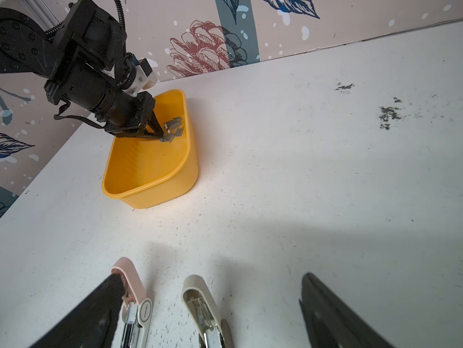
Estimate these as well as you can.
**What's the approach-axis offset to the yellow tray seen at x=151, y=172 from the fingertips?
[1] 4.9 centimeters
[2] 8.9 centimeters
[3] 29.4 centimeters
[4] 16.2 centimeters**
3

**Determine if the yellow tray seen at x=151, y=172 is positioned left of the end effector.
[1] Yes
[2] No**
1

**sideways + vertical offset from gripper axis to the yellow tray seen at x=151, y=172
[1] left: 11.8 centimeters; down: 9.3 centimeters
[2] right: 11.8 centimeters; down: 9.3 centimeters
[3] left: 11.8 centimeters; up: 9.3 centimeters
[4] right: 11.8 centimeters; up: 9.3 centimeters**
1

